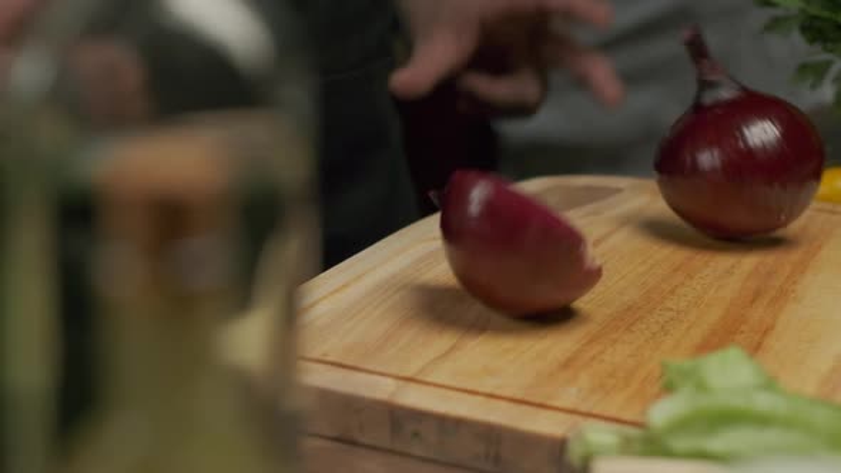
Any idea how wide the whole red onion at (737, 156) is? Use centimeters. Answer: 7.2 cm
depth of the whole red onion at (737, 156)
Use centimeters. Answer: 77.7 cm
